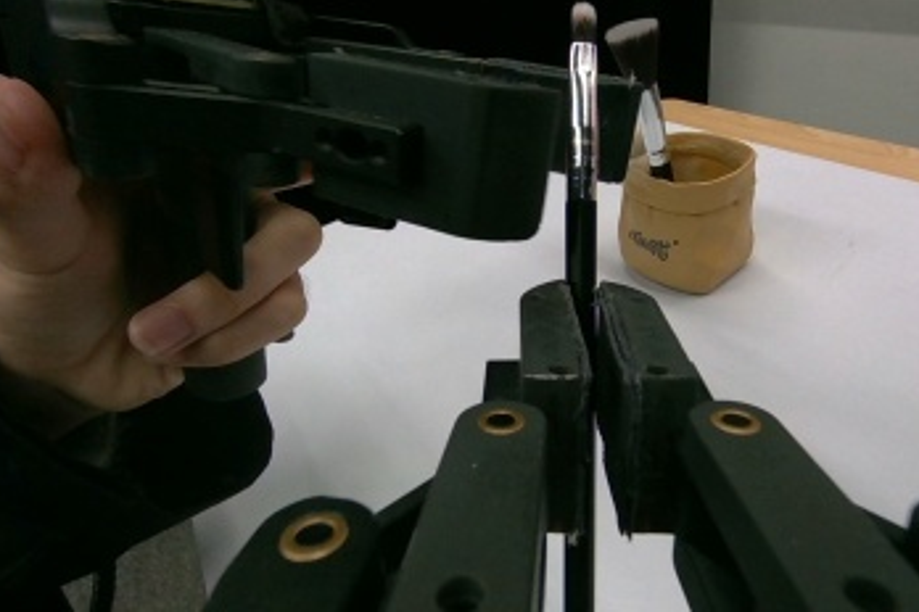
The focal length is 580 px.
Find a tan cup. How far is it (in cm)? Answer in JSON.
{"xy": [687, 236], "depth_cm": 33.2}
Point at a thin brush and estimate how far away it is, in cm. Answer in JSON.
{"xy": [632, 38], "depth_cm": 28.1}
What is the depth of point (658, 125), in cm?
31.1
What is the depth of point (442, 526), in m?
0.053
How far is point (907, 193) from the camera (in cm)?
40.4
